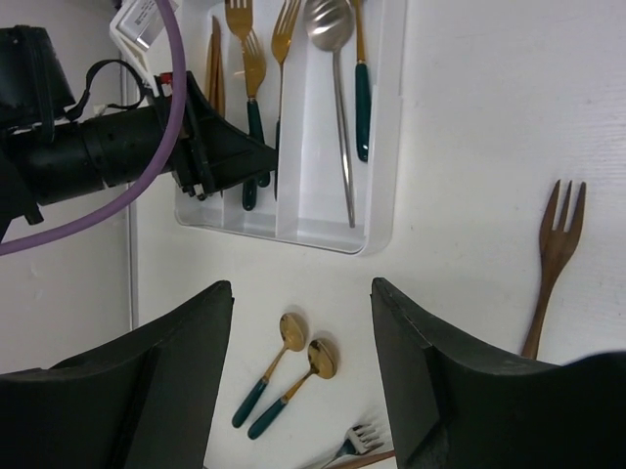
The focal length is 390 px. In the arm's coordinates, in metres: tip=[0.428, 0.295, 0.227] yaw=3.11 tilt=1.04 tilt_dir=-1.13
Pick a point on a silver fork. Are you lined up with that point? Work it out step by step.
Silver fork: pixel (362, 440)
Going straight down, the gripper lands at: (463, 260)
Error right in the image ≈ -0.099 m
Error up in the image ≈ -0.176 m
Image right, in the arm's axes = (cos(yaw), sin(yaw)) = (cos(3.11), sin(3.11)) = (-1.000, 0.032)
Image up, in the arm's axes = (-sin(yaw), cos(yaw)) = (-0.032, -1.000)
Move = error right × image right + error up × image up = -0.099 × (-1.000, 0.032) + (-0.176) × (-0.032, -1.000) = (0.105, 0.173) m
Goal = tip + move = (0.428, 0.295) + (0.105, 0.173) = (0.533, 0.468) m
Length of the move = √(0.105² + 0.173²) = 0.202 m
Lined up (within 0.02 m)? 0.202 ≥ 0.02, so no
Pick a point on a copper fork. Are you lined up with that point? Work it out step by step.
Copper fork: pixel (558, 243)
Going straight down, the gripper lands at: (463, 260)
Error right in the image ≈ 0.065 m
Error up in the image ≈ 0.013 m
Image right, in the arm's axes = (cos(yaw), sin(yaw)) = (cos(3.11), sin(3.11)) = (-1.000, 0.032)
Image up, in the arm's axes = (-sin(yaw), cos(yaw)) = (-0.032, -1.000)
Move = error right × image right + error up × image up = 0.065 × (-1.000, 0.032) + 0.013 × (-0.032, -1.000) = (-0.065, -0.011) m
Goal = tip + move = (0.428, 0.295) + (-0.065, -0.011) = (0.363, 0.284) m
Length of the move = √((-0.065)² + (-0.011)²) = 0.066 m
Lined up (within 0.02 m)? 0.066 ≥ 0.02, so no
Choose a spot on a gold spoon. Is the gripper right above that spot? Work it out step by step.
Gold spoon: pixel (291, 324)
Going straight down, the gripper lands at: (463, 260)
Error right in the image ≈ -0.171 m
Error up in the image ≈ -0.069 m
Image right, in the arm's axes = (cos(yaw), sin(yaw)) = (cos(3.11), sin(3.11)) = (-1.000, 0.032)
Image up, in the arm's axes = (-sin(yaw), cos(yaw)) = (-0.032, -1.000)
Move = error right × image right + error up × image up = -0.171 × (-1.000, 0.032) + (-0.069) × (-0.032, -1.000) = (0.173, 0.064) m
Goal = tip + move = (0.428, 0.295) + (0.173, 0.064) = (0.601, 0.359) m
Length of the move = √(0.173² + 0.064²) = 0.184 m
Lined up (within 0.02 m)? 0.184 ≥ 0.02, so no
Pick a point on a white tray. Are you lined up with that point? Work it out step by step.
White tray: pixel (309, 214)
Going straight down, the gripper lands at: (463, 260)
Error right in the image ≈ -0.146 m
Error up in the image ≈ 0.043 m
Image right, in the arm's axes = (cos(yaw), sin(yaw)) = (cos(3.11), sin(3.11)) = (-1.000, 0.032)
Image up, in the arm's axes = (-sin(yaw), cos(yaw)) = (-0.032, -1.000)
Move = error right × image right + error up × image up = -0.146 × (-1.000, 0.032) + 0.043 × (-0.032, -1.000) = (0.145, -0.048) m
Goal = tip + move = (0.428, 0.295) + (0.145, -0.048) = (0.573, 0.247) m
Length of the move = √(0.145² + (-0.048)²) = 0.153 m
Lined up (within 0.02 m)? 0.153 ≥ 0.02, so no
